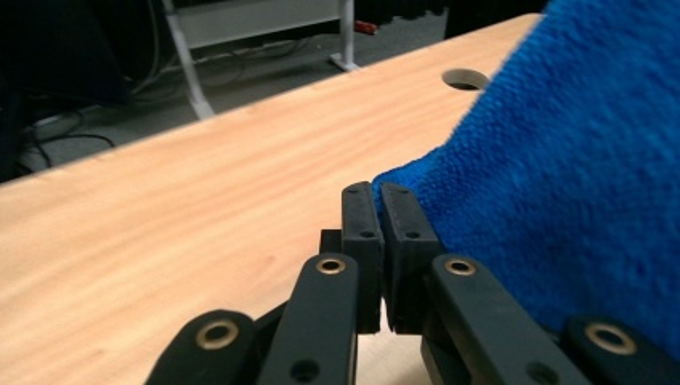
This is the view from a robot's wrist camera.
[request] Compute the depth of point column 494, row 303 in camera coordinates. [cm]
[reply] 6.0
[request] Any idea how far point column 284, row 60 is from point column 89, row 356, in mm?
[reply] 1834
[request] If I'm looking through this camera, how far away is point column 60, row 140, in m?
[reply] 1.344
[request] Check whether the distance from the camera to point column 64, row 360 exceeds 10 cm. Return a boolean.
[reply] True
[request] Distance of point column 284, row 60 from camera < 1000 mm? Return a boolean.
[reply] False
